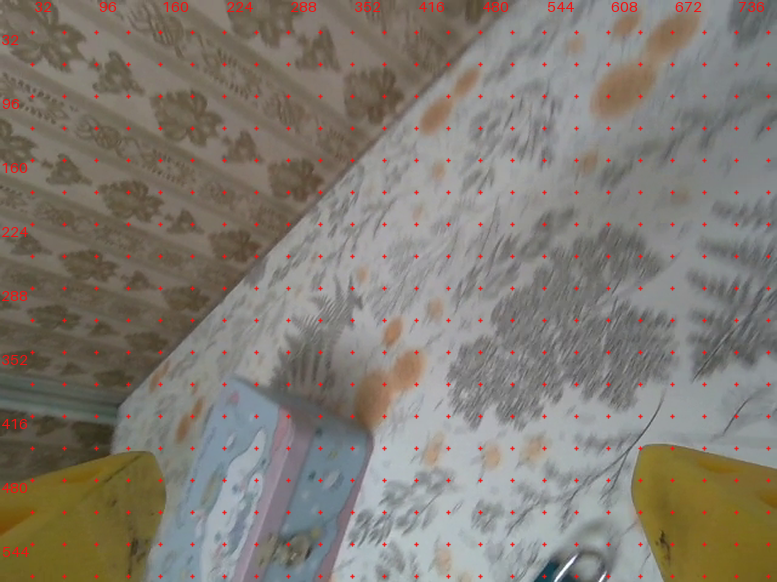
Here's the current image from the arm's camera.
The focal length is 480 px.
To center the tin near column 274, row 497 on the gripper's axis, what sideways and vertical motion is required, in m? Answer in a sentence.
Shift 0.076 metres left and 0.177 metres down.
